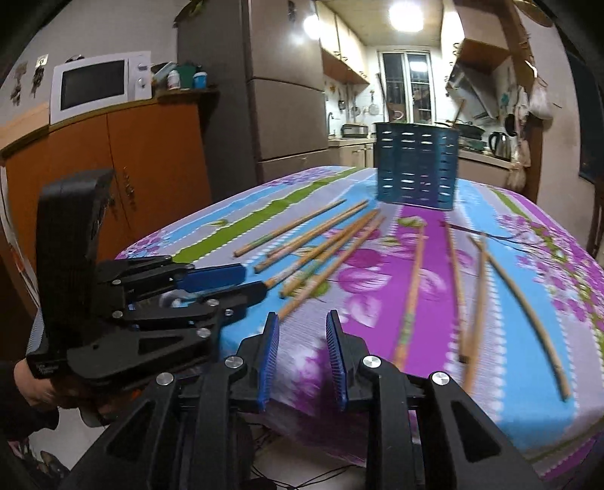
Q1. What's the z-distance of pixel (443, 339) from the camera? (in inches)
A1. 4.8 inches from the camera.

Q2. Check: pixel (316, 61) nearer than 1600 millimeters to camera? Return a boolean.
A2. true

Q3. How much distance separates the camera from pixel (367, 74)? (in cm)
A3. Maybe 236.0 centimeters.

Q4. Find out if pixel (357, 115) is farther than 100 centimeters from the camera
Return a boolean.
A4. true

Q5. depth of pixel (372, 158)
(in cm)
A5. It's about 237.8 centimeters away.

